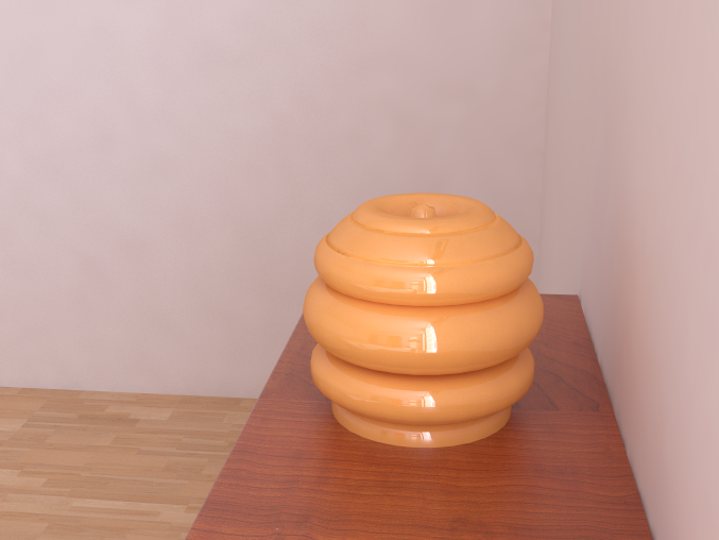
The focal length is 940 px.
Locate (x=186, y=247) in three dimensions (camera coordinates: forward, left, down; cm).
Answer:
(246, 45, -6)

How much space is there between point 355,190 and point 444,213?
4.32 ft

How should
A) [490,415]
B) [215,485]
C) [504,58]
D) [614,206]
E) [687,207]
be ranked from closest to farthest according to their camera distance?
[687,207] < [215,485] < [490,415] < [614,206] < [504,58]

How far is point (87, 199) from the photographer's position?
8.05 ft

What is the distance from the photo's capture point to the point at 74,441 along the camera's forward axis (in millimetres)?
2330

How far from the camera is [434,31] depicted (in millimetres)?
2230

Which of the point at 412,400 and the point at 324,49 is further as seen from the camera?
the point at 324,49

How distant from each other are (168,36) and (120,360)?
2.92 ft

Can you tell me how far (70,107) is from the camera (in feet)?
7.83

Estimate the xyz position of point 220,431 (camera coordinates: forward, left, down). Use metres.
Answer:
(2.38, 0.36, 0.41)

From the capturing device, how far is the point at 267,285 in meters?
2.47

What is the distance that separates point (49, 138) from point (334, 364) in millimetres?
1665

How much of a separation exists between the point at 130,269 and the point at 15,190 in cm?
36

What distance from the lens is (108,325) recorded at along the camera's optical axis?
101 inches

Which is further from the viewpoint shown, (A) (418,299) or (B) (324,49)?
(B) (324,49)

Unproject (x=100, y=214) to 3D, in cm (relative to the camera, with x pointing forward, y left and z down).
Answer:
(246, 68, -15)

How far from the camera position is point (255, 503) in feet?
2.90

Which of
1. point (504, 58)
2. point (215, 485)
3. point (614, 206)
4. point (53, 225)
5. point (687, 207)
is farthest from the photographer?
point (53, 225)

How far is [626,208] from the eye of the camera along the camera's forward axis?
1.04 m

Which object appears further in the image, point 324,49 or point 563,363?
point 324,49

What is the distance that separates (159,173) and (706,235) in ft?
6.24

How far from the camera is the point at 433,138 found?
7.56 feet

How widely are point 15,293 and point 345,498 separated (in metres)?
1.92
